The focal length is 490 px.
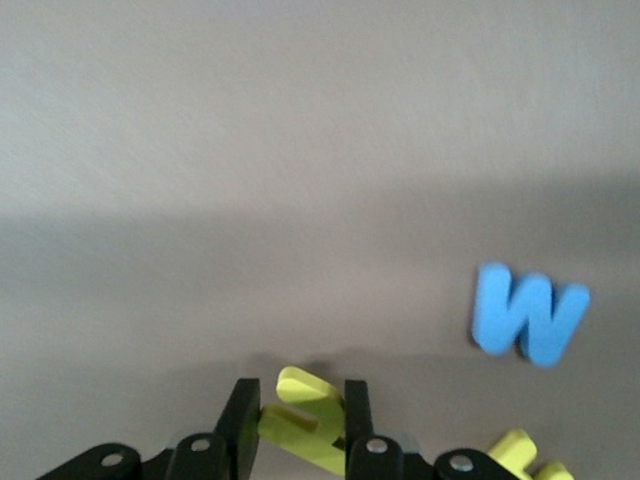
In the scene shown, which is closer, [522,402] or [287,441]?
[287,441]

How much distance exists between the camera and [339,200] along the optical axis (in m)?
0.18

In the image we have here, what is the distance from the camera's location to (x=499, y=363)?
18.3 cm

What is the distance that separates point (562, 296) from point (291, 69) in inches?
4.94

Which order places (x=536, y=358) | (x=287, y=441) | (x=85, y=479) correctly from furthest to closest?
(x=536, y=358) → (x=287, y=441) → (x=85, y=479)

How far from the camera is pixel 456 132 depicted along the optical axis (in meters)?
0.17

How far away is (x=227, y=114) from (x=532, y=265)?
12.3 cm

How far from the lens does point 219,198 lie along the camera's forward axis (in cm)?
17.7

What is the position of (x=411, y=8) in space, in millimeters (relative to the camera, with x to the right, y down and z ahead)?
(32, -80, 167)

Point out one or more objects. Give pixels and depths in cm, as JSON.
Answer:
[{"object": "yellow letter", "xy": [311, 421], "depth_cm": 15.3}]

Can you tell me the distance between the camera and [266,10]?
0.17 metres

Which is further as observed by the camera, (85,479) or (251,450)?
(251,450)

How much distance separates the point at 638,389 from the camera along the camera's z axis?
0.18 m

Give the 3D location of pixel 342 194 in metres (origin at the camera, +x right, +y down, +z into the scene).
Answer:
(0.008, -0.016, 0.176)

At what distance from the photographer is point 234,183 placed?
0.18m

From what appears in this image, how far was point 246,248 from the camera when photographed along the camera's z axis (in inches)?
7.05

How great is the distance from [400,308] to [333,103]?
0.08 m

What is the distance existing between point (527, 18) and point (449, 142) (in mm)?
50
